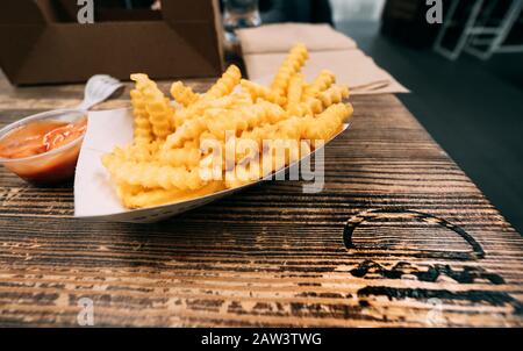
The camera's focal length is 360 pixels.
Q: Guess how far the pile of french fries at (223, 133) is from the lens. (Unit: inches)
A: Roughly 7 inches
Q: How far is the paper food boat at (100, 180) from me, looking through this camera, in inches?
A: Roughly 7 inches
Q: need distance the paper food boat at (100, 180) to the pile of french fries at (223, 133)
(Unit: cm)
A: Roughly 7 centimetres
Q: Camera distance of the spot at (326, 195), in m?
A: Roughly 0.22 metres
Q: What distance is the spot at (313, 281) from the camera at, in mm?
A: Roughly 171 millimetres
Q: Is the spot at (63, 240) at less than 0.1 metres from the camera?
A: Nope
